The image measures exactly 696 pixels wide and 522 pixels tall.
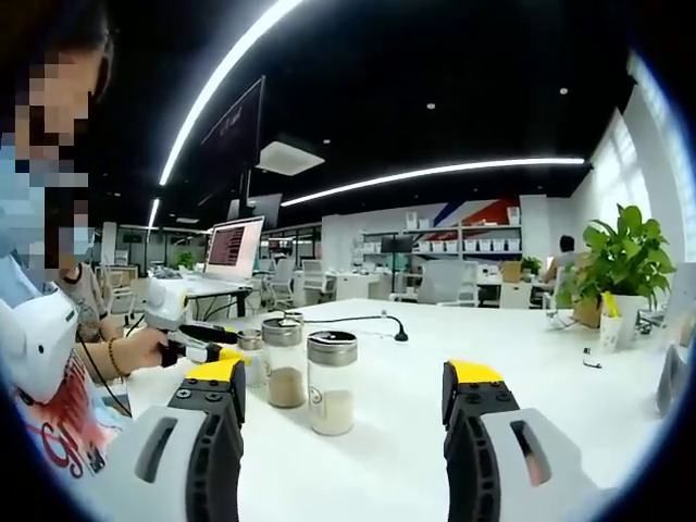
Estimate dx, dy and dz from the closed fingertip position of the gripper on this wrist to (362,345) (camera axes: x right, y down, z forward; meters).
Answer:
(0.030, 0.158, 0.422)

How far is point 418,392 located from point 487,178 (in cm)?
501.2

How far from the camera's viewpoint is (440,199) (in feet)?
16.299

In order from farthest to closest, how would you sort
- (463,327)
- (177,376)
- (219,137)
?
(219,137) → (463,327) → (177,376)

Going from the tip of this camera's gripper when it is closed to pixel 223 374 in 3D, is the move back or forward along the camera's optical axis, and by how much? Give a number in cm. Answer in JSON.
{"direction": "back", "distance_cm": 4.5}

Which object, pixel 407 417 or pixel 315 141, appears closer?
pixel 407 417

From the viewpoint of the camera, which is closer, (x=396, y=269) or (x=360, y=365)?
(x=360, y=365)

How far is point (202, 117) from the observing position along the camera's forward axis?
2033 mm

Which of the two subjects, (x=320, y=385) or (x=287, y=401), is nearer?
(x=320, y=385)

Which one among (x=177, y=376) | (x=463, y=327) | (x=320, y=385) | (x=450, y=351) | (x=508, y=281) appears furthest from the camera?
(x=508, y=281)

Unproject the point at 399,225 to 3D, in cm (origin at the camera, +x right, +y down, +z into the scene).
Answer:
(126.7, -82.4, 531.5)

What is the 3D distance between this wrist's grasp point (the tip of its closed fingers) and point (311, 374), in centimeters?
12.5

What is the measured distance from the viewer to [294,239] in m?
5.528

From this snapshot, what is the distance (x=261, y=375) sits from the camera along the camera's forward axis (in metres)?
0.320

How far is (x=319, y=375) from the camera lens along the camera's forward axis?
8.52 inches

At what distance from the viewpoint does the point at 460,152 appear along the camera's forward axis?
2.933 meters

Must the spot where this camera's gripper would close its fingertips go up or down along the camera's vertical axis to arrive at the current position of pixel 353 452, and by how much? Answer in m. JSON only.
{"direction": "down", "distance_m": 0.150}

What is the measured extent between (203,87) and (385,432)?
8.550 feet

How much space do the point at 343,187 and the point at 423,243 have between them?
2290 millimetres

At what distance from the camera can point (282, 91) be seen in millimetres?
1827

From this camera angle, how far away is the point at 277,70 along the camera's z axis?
4.955 feet

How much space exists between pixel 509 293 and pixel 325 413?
276.6 cm

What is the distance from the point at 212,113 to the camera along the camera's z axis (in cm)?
199.5

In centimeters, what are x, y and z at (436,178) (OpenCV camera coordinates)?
(190.9, -172.2, 438.0)

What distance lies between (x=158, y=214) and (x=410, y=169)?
18.035 feet

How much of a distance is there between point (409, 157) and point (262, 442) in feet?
12.440

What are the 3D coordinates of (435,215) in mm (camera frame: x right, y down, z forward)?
(2113, -1054, 5088)
